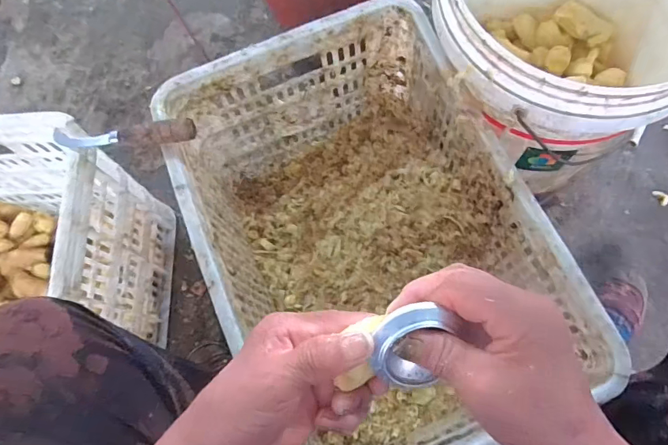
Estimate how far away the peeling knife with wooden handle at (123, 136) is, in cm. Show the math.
Opposite edges: (54, 141), (196, 129)
True size ≈ 16.9 cm
Size in the image = √((196 − 54)² + (141 − 129)²) = 143 px
Focal length ≈ 440 px
Distance = focal length × true size / size in the image = 440 × 16.9 / 143 = 52.0 cm
